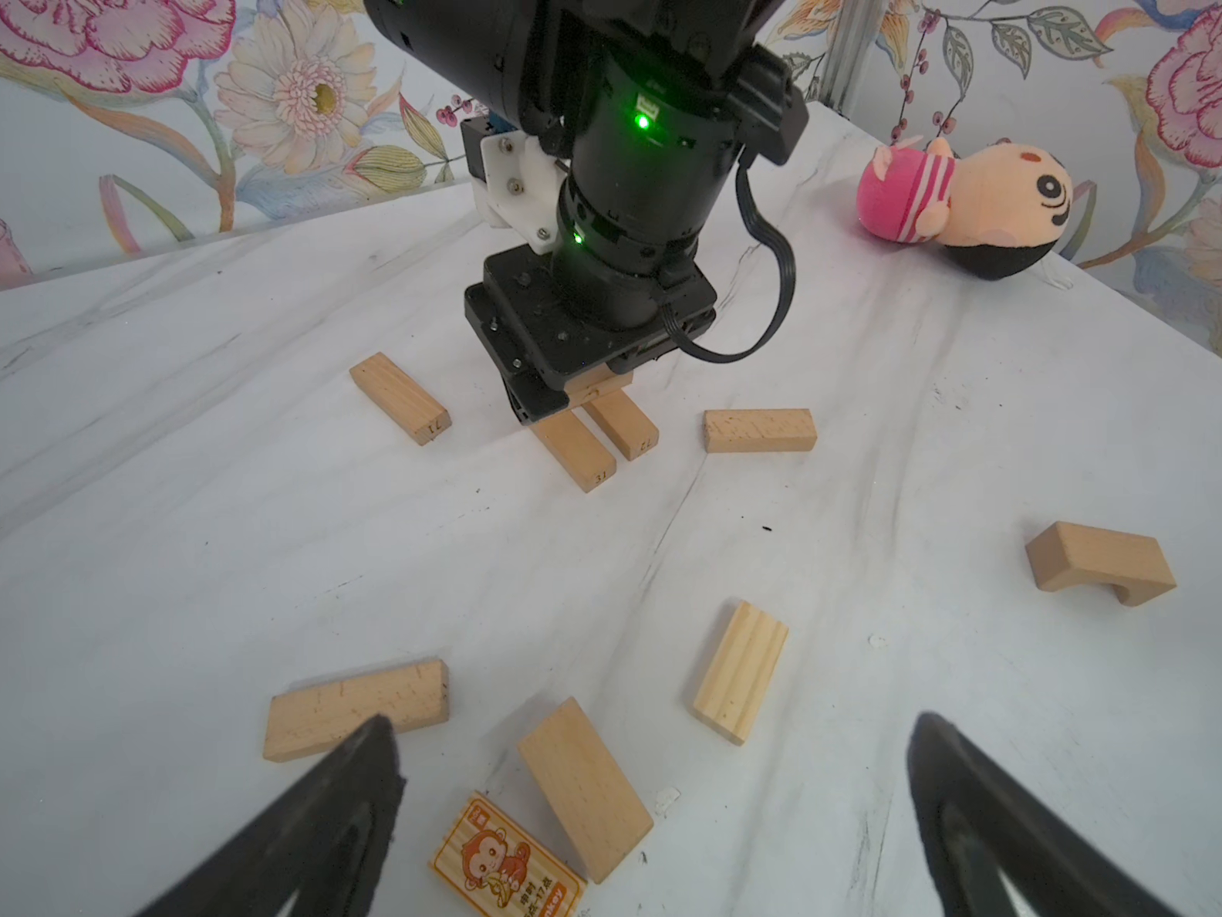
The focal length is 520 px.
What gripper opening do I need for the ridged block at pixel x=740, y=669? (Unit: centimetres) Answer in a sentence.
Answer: The ridged block at pixel x=740, y=669 is roughly 3.1 cm across.
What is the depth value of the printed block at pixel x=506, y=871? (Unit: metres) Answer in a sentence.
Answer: From the viewpoint of this photo, the printed block at pixel x=506, y=871 is 0.210 m away.
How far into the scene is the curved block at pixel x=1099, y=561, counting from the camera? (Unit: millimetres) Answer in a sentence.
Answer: Relative to the camera, the curved block at pixel x=1099, y=561 sits at a depth of 295 mm.
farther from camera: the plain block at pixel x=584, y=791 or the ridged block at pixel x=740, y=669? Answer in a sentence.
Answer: Between the plain block at pixel x=584, y=791 and the ridged block at pixel x=740, y=669, the greater distance from the camera belongs to the ridged block.
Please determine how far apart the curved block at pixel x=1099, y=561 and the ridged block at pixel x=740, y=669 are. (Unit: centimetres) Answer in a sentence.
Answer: A straight line from the curved block at pixel x=1099, y=561 to the ridged block at pixel x=740, y=669 would be 21.7 cm long.
